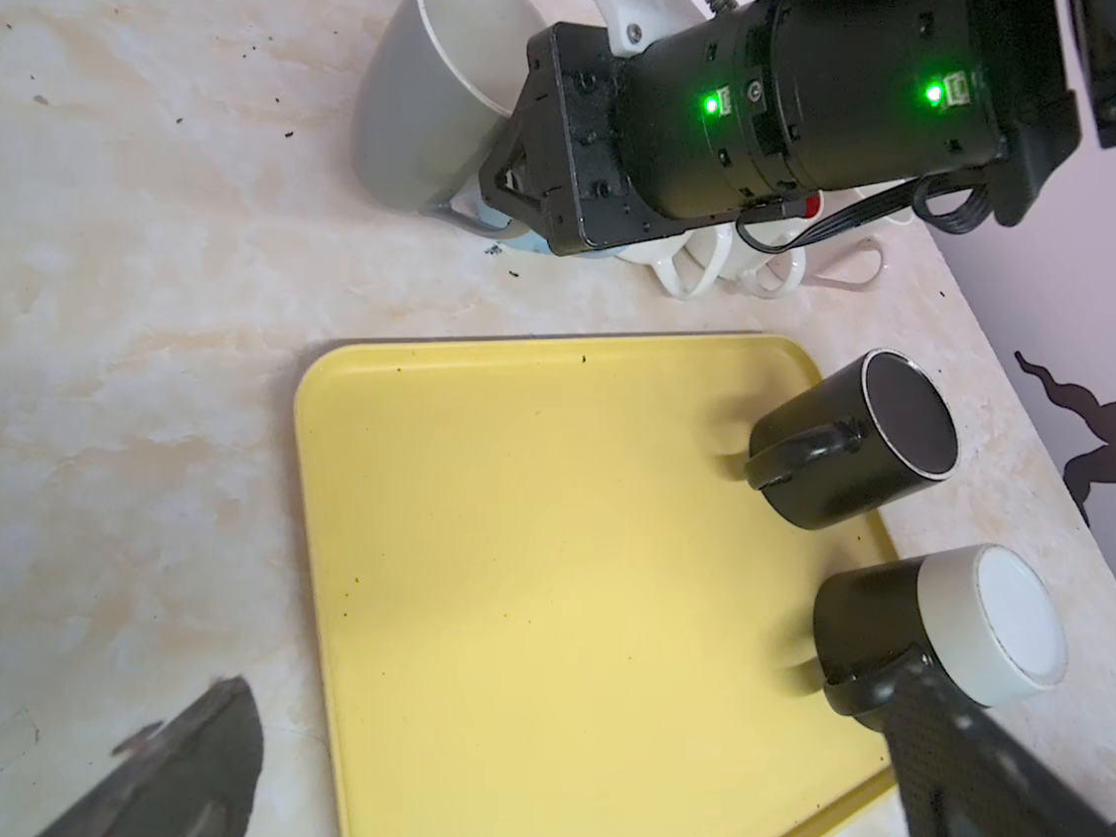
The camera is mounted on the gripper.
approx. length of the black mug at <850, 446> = 11.9 centimetres
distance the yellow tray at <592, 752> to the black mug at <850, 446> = 20.4 centimetres
